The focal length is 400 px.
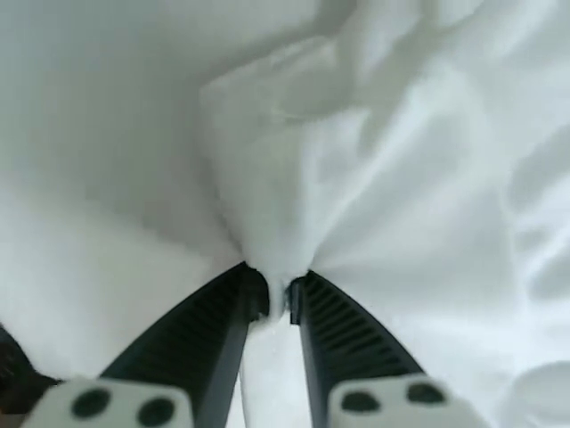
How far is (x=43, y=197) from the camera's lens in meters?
0.115

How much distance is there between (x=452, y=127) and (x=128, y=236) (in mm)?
96

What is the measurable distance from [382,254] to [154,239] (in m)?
0.069

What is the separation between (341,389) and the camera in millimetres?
77

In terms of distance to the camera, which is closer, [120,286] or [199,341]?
[199,341]

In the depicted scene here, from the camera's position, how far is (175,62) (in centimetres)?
8.9

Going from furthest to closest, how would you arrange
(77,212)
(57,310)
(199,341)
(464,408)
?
(57,310) > (77,212) > (199,341) > (464,408)

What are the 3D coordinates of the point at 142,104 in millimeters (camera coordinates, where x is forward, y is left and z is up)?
(95, 36, 26)

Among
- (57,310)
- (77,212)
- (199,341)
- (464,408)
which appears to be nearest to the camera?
(464,408)

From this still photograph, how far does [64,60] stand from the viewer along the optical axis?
0.298ft

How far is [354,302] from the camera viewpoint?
0.354 ft

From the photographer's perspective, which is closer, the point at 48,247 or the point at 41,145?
the point at 41,145

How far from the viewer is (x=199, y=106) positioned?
95 mm

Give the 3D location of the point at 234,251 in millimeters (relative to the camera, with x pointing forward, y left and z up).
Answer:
(120, 18, -11)

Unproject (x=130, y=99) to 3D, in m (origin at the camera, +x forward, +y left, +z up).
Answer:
(0.095, 0.039, 0.027)

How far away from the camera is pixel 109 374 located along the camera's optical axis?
8.1cm

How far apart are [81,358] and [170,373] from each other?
0.097m

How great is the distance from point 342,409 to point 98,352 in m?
0.118

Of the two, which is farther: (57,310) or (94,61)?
(57,310)

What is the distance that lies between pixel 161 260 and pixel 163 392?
5.5 cm

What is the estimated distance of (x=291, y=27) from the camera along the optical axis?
8.6 centimetres

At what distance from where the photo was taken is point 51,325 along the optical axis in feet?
0.484

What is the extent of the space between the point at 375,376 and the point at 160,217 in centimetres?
7.1
